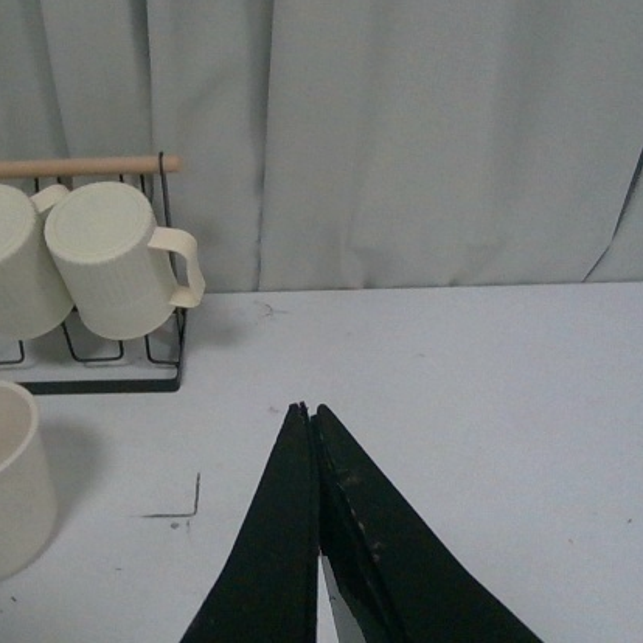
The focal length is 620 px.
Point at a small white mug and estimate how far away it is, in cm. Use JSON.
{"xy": [106, 243], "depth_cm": 40.7}
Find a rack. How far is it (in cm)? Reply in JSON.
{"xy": [159, 354], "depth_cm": 53.4}
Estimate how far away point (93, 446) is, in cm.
45.3
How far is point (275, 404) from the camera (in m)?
0.49
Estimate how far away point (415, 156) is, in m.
0.53
